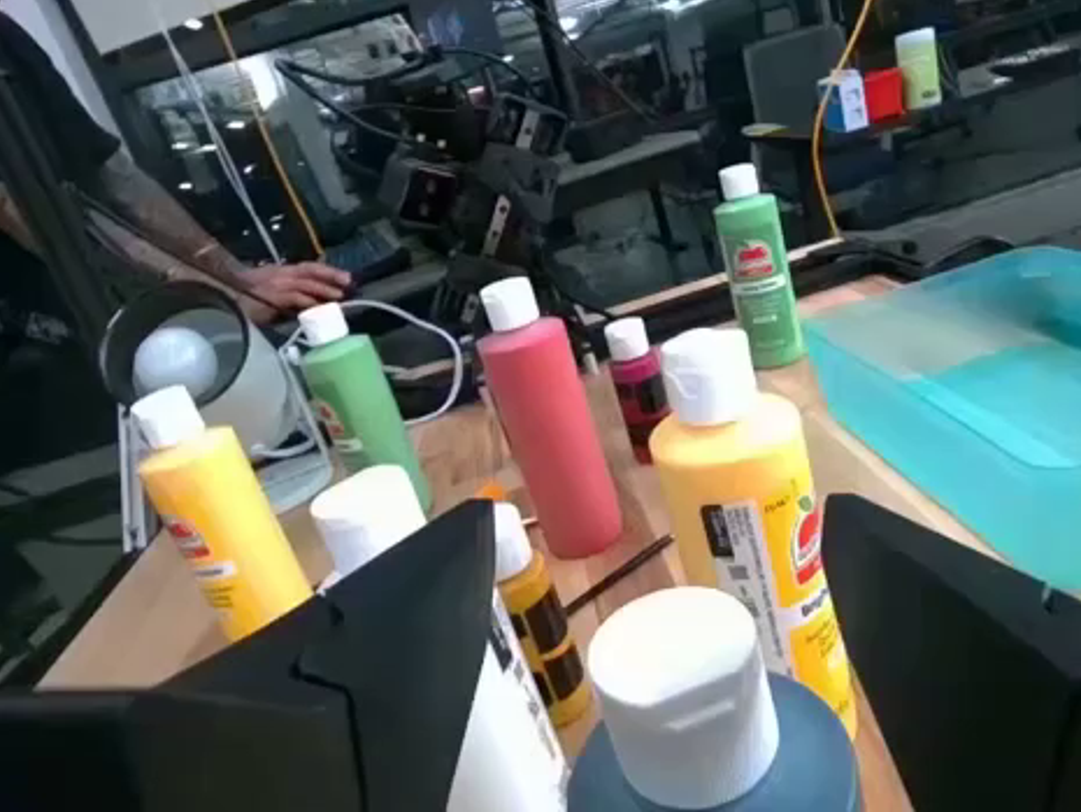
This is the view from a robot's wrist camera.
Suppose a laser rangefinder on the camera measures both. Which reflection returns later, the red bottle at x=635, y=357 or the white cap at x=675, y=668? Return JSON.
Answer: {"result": "the red bottle"}
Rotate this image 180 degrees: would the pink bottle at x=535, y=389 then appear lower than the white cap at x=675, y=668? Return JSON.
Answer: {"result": "yes"}
